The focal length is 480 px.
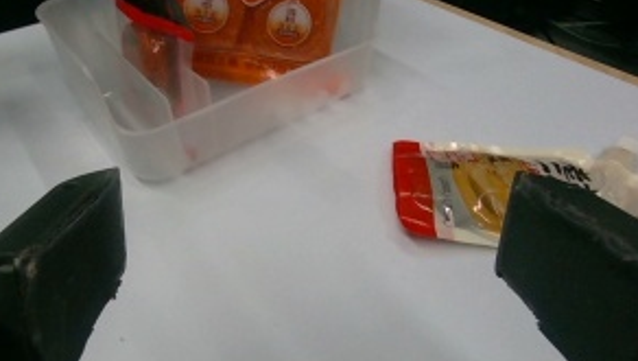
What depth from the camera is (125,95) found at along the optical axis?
380mm

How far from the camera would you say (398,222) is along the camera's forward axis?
0.307 metres

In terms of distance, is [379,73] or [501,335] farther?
[379,73]

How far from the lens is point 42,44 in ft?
1.517

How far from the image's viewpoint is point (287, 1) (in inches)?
14.89

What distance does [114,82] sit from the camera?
0.387m

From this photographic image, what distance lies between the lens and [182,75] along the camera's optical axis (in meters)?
0.294

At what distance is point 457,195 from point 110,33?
0.294 meters

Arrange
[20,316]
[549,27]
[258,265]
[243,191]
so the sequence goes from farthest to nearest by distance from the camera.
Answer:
[549,27] > [243,191] > [258,265] > [20,316]

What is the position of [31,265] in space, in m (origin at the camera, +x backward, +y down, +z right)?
(-0.058, 0.011, -0.038)

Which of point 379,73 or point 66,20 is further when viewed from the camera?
point 379,73

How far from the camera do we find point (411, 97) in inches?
16.19

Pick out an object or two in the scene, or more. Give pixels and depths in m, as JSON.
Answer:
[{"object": "bin", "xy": [130, 143], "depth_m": 0.285}]

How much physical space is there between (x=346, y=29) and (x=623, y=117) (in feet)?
0.748

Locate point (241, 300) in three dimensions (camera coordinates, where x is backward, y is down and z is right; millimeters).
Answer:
(-259, 66, -43)

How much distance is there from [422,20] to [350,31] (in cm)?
14.9

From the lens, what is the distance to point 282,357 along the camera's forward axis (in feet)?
0.775

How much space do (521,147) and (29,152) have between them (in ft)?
1.210
